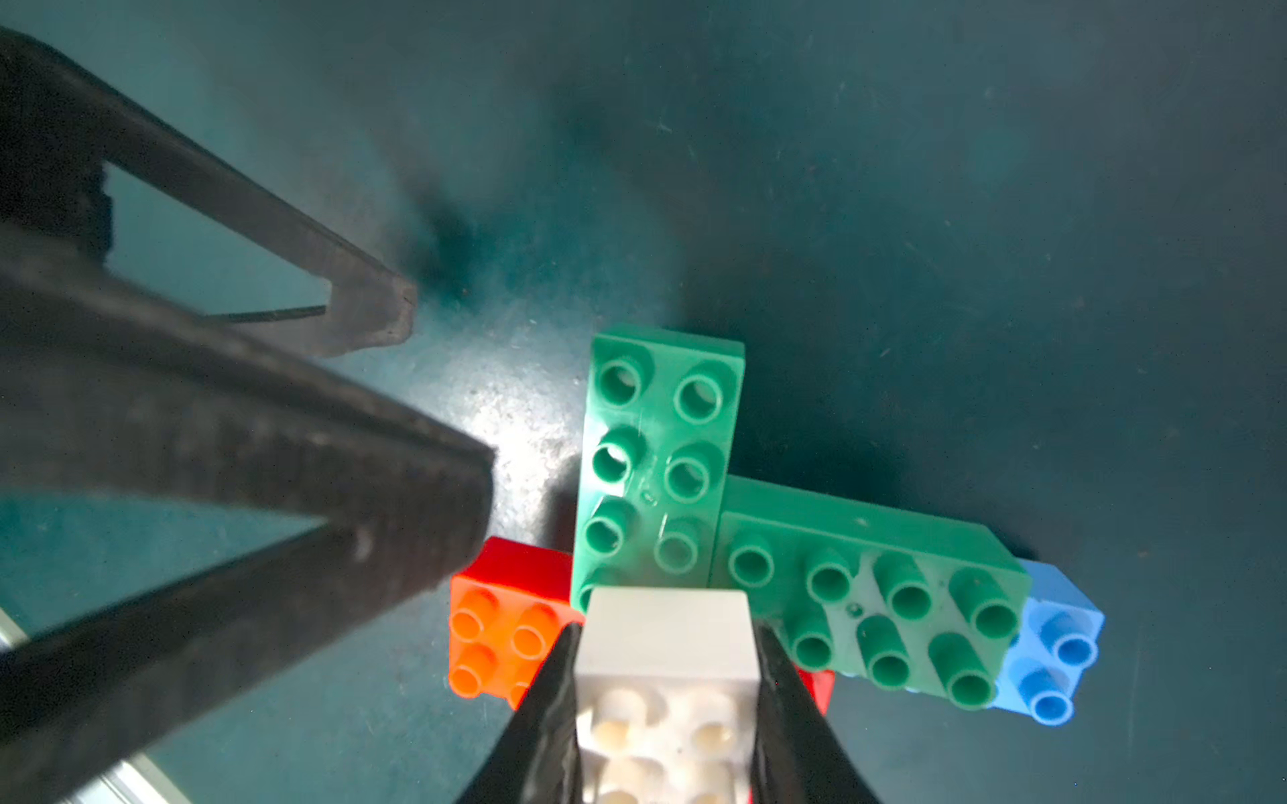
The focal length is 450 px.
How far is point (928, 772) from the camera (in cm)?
14.9
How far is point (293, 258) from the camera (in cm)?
10.4
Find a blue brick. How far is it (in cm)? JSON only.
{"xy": [1052, 654], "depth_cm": 10.8}
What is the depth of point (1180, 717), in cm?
13.5
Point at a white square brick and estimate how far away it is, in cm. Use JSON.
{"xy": [667, 662], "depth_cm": 7.2}
